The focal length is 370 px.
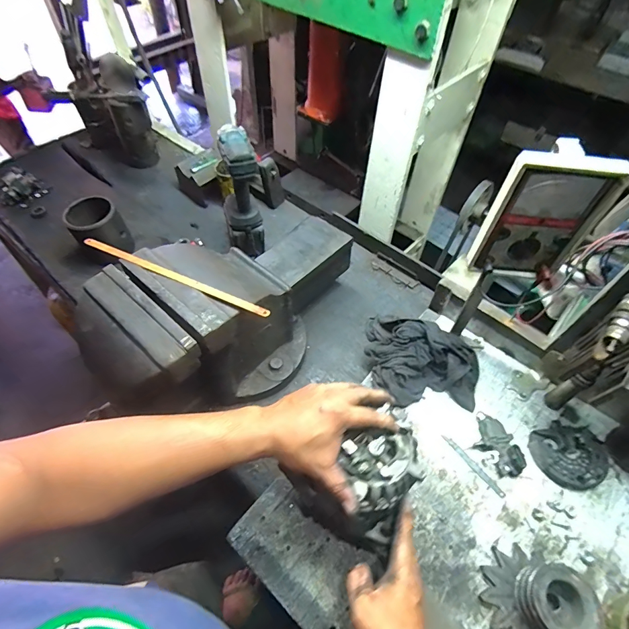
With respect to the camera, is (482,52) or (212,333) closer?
(212,333)

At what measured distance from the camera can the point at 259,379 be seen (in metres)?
0.70

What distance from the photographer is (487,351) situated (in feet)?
2.48

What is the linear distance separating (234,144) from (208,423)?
54.1cm

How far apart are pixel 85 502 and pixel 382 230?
903 millimetres

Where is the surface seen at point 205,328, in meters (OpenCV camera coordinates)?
(-0.139, 0.019, 0.481)

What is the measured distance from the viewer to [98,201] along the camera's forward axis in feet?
2.76

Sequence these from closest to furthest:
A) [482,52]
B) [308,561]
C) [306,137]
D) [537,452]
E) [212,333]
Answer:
[212,333] → [308,561] → [537,452] → [482,52] → [306,137]

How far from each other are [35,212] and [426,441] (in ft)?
3.55

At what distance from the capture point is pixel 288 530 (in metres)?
0.56

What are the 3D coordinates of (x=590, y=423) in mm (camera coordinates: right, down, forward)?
(489, 194, 664)

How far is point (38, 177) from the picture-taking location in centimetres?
104.9

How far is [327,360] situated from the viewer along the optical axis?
2.553 ft

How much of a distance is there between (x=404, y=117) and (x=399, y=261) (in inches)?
12.48

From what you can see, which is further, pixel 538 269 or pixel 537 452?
pixel 537 452

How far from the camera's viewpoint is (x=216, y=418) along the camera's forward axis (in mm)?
436

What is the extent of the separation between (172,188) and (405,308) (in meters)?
0.73

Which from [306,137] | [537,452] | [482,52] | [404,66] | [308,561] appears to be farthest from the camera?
[306,137]

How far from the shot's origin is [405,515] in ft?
1.49

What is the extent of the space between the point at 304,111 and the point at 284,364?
83.5 centimetres

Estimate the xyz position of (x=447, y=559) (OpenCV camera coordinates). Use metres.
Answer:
(0.194, 0.358, 0.547)

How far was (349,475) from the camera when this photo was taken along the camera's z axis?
1.470ft

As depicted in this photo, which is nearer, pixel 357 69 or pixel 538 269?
pixel 538 269
